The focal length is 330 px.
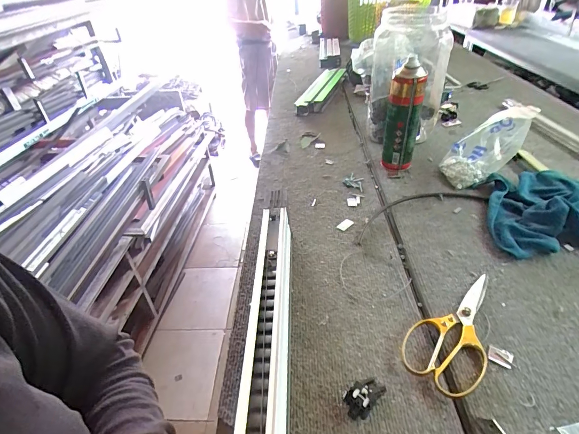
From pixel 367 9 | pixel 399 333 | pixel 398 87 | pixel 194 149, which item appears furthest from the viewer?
pixel 194 149

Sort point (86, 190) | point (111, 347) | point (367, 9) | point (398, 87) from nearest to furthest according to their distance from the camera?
point (111, 347)
point (398, 87)
point (86, 190)
point (367, 9)

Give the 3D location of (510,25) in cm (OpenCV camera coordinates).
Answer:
(138.4, -120.0, 205.1)

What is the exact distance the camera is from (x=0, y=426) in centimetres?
16.0

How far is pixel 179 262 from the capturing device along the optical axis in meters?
1.896

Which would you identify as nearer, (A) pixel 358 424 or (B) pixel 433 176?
(A) pixel 358 424

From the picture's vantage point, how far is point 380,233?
555 millimetres

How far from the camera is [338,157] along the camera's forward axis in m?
0.760

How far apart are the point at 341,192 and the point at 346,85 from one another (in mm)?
567

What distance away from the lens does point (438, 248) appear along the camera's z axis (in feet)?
1.699

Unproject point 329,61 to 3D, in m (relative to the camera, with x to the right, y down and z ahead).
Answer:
(0.165, -0.646, 1.358)

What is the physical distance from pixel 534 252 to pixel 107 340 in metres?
0.574

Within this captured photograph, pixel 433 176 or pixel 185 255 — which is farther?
pixel 185 255

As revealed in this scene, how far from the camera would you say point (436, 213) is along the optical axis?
58.5 centimetres

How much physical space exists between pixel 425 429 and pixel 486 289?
21.4cm

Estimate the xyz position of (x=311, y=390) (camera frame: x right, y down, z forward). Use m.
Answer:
(0.025, 0.196, 0.369)

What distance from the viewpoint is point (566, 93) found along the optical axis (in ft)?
5.341

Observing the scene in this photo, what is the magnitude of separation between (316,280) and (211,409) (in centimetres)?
107.2

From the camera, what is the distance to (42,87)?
5.373 ft

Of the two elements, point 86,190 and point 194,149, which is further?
point 194,149

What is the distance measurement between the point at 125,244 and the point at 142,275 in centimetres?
20.6

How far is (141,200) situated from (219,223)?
98.1cm

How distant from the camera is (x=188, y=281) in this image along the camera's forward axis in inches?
72.67
